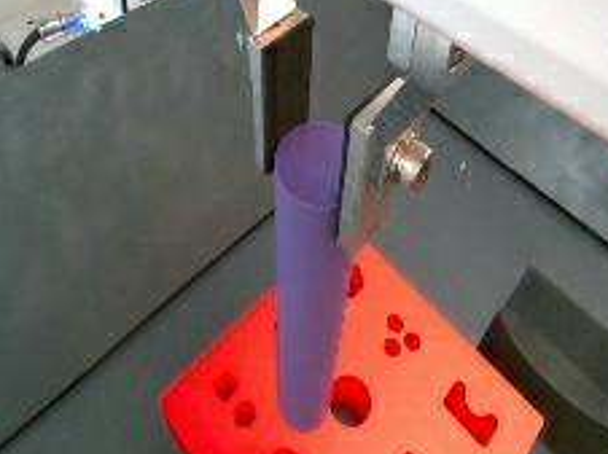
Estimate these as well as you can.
The purple cylinder at (313, 272) sits 0.166 metres from the camera.
To grasp the purple cylinder at (313, 272), the gripper must open about 0.029 metres.
Tip to tip, the purple cylinder at (313, 272) measures about 0.143 metres.
